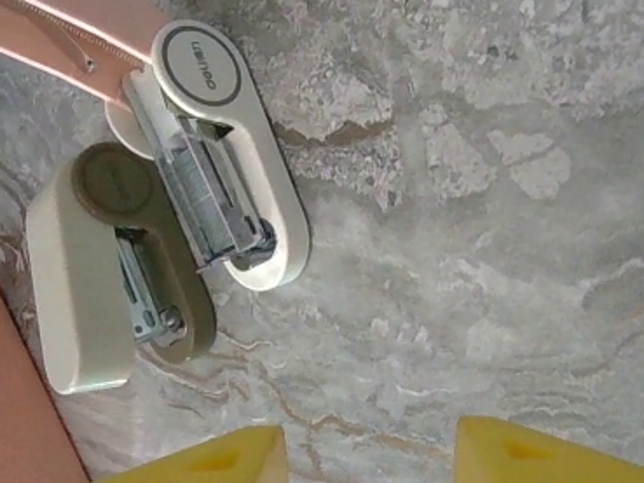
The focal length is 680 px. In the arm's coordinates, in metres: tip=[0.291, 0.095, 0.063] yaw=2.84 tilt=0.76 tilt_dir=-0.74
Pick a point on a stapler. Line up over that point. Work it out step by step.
Stapler: pixel (173, 81)
Spot straight below the gripper: (539, 347)
Gap right in the image: about -0.076 m
Gap up in the image: about 0.053 m
Image right, in the arm's axes = (cos(yaw), sin(yaw)) = (cos(2.84), sin(2.84)) = (-0.955, 0.297)
Image up, in the arm's axes = (-sin(yaw), cos(yaw)) = (-0.297, -0.955)
Move = gap right * image right + gap up * image up = -0.076 * (-0.955, 0.297) + 0.053 * (-0.297, -0.955) = (0.057, -0.073) m
Goal = tip + move = (0.291, 0.095) + (0.057, -0.073) = (0.348, 0.022) m
Length of the move = sqrt(0.057^2 + (-0.073)^2) = 0.093 m
Lined up before the move (within 0.02 m)? 0.093 >= 0.02, so no
